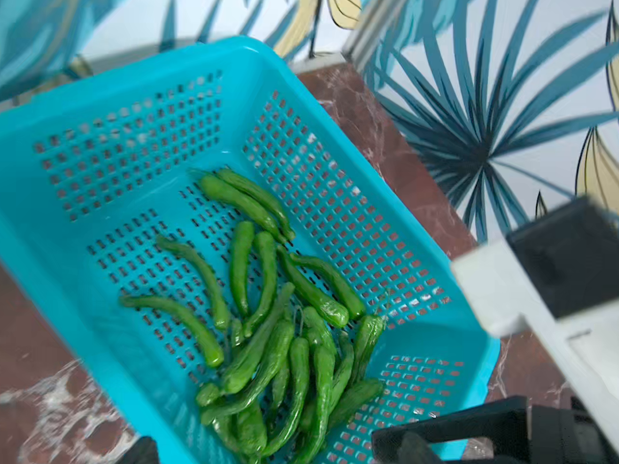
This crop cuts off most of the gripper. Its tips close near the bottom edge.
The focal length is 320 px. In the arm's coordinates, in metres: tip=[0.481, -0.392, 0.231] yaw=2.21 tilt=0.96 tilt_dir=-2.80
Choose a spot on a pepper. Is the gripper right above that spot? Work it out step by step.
Pepper: at (212, 352)
Spot straight below the gripper: (181, 434)
Offset right in the image: about 0.016 m
Offset up in the image: about 0.059 m
Image right, in the arm's axes = (cos(yaw), sin(yaw)) = (cos(2.21), sin(2.21)) = (-0.597, 0.803)
Image up, in the arm's axes = (-sin(yaw), cos(yaw)) = (-0.803, -0.597)
Move = offset right * image right + offset up * image up = 0.016 * (-0.597, 0.803) + 0.059 * (-0.803, -0.597) = (-0.057, -0.022) m
Target = tip + move = (0.481, -0.392) + (-0.057, -0.022) = (0.424, -0.414) m
Length of the move = sqrt((-0.057)^2 + (-0.022)^2) = 0.061 m
Lined up (within 0.02 m)? 0.061 >= 0.02, so no
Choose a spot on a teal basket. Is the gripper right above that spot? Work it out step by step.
Teal basket: at (71, 176)
Spot straight below the gripper: (181, 434)
Offset right in the image: about -0.110 m
Offset up in the image: about 0.168 m
Image right, in the arm's axes = (cos(yaw), sin(yaw)) = (cos(2.21), sin(2.21)) = (-0.597, 0.803)
Image up, in the arm's axes = (-sin(yaw), cos(yaw)) = (-0.803, -0.597)
Move = offset right * image right + offset up * image up = -0.110 * (-0.597, 0.803) + 0.168 * (-0.803, -0.597) = (-0.069, -0.189) m
Target = tip + move = (0.481, -0.392) + (-0.069, -0.189) = (0.412, -0.581) m
Length of the move = sqrt((-0.069)^2 + (-0.189)^2) = 0.201 m
Lined up (within 0.02 m)? 0.201 >= 0.02, so no
